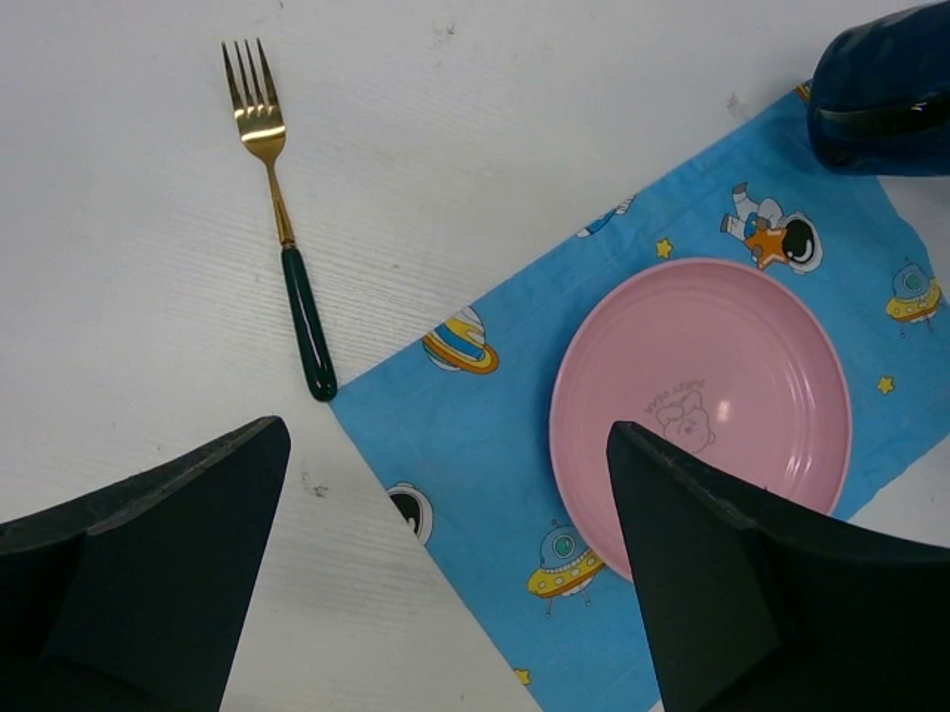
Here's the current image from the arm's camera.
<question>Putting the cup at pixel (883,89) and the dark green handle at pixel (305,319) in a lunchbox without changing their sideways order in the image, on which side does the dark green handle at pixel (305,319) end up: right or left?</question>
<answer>Left</answer>
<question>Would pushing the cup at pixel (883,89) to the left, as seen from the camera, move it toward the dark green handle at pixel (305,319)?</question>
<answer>Yes</answer>
